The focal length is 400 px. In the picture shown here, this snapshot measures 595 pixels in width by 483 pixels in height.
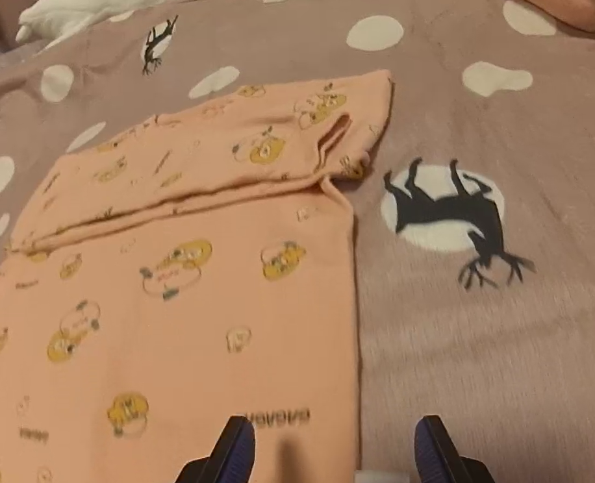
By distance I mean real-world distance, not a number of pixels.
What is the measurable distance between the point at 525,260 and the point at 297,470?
0.460 ft

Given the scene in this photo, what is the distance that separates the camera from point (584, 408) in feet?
0.372

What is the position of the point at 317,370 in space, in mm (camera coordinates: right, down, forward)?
(8, 51, 155)

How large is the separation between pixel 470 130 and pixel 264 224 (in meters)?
0.153

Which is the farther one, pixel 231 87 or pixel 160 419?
pixel 231 87

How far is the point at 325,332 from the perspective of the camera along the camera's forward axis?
165mm

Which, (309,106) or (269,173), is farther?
(309,106)

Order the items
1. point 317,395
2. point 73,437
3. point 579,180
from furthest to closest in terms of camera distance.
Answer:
point 579,180 → point 73,437 → point 317,395

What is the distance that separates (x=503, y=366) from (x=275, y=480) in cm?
9.9

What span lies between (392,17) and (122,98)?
38.8cm

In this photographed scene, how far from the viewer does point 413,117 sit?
11.07 inches

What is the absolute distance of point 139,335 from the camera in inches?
8.01

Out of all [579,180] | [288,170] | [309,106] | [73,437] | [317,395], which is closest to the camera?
[317,395]

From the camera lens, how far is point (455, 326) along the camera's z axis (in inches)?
6.14

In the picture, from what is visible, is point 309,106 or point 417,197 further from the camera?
point 309,106

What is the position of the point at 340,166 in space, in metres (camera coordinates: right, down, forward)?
(0.025, -0.045, 0.238)

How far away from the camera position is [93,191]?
1.124ft

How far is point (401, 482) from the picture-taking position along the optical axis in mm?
116

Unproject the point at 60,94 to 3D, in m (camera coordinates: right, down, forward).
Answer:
(-0.400, -0.268, 0.565)

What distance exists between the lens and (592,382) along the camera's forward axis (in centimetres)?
11.9

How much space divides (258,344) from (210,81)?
1.334 ft

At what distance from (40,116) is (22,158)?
0.260 ft

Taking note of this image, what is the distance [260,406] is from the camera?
0.154m
